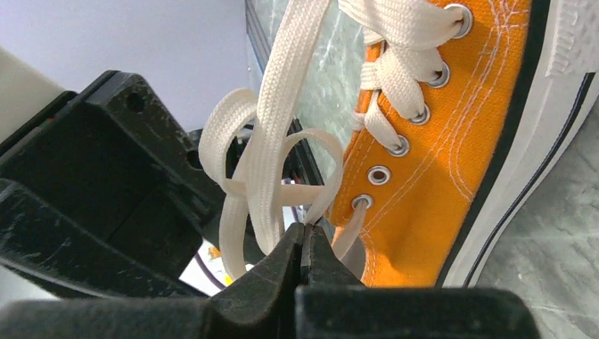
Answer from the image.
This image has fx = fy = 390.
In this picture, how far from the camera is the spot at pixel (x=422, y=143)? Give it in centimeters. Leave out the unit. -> 13.7
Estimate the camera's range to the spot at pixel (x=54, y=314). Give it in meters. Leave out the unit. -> 0.034
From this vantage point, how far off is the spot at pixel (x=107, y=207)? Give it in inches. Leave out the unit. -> 6.3
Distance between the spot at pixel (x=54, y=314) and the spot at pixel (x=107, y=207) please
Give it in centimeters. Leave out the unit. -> 13.8
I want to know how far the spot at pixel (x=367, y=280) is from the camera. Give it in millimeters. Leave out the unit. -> 188
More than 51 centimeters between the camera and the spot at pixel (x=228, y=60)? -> Yes
